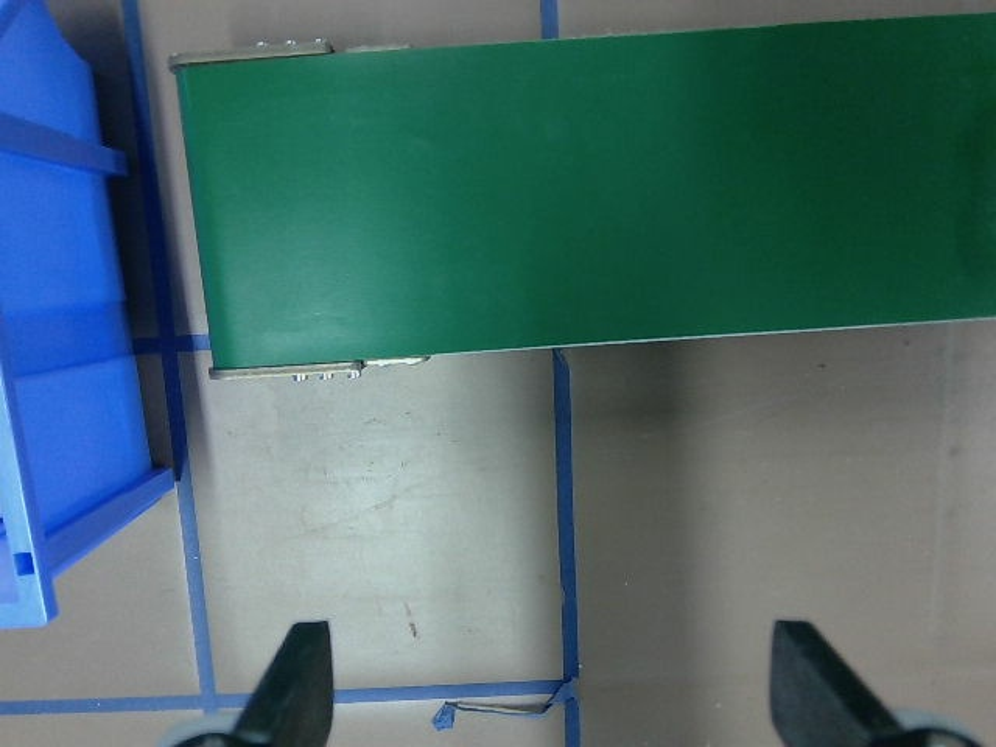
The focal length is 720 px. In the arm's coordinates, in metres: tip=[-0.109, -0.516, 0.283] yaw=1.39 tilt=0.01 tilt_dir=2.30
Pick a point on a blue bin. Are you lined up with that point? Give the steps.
Blue bin: pixel (78, 475)
Going straight down, the gripper lands at: (522, 420)
Offset right in the picture: about -0.230 m
Offset up in the picture: about -0.010 m
Picture right, in the arm's axes = (cos(yaw), sin(yaw)) = (cos(1.39), sin(1.39)) = (0.180, 0.984)
Picture up, in the arm's axes = (-sin(yaw), cos(yaw)) = (-0.984, 0.180)
Move = offset right * picture right + offset up * picture up = -0.230 * (0.180, 0.984) + (-0.010) * (-0.984, 0.180) = (-0.032, -0.228) m
Target = tip + move = (-0.109, -0.516) + (-0.032, -0.228) = (-0.141, -0.744) m
Distance to move = sqrt((-0.032)^2 + (-0.228)^2) = 0.230 m
Lined up (within 0.02 m)? 0.230 >= 0.02, so no
